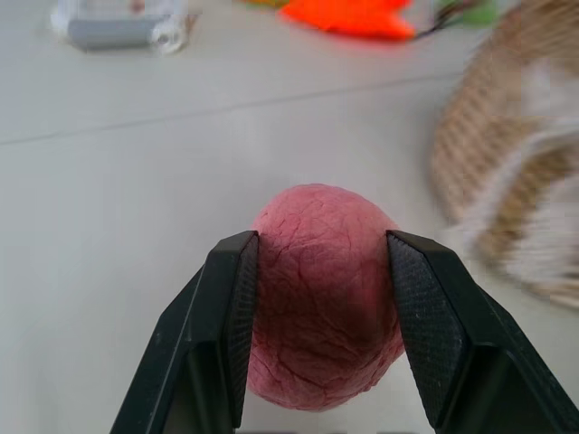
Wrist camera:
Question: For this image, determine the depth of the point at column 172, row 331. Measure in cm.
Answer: 6.4

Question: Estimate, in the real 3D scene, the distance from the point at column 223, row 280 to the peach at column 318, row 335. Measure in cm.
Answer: 3.2

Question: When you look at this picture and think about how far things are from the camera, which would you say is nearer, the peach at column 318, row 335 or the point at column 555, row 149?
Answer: peach at column 318, row 335

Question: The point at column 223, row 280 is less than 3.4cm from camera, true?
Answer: no

